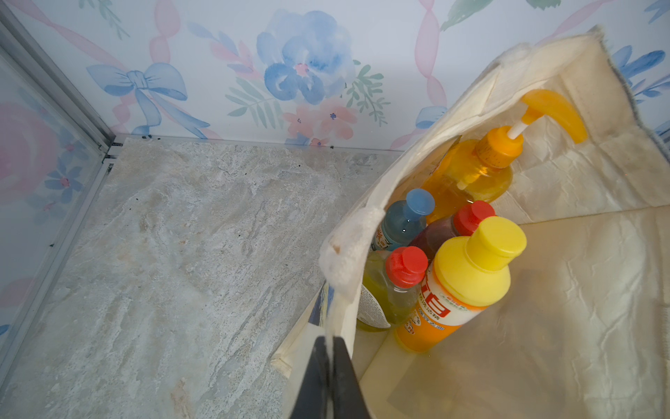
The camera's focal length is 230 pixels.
(1) what is distance of the spot at (277, 162) to the camera
In cm, please. Reply in plain English.
Solution: It's 46.1 centimeters away.
(2) What is the distance between the camera and the spot at (280, 189), in cm? Reply in plain English.
Solution: It's about 43.3 centimeters away.
(3) Is the spot at (413, 211) located more distant from the camera compared to the spot at (481, 250)? Reply YES or NO.
Solution: YES
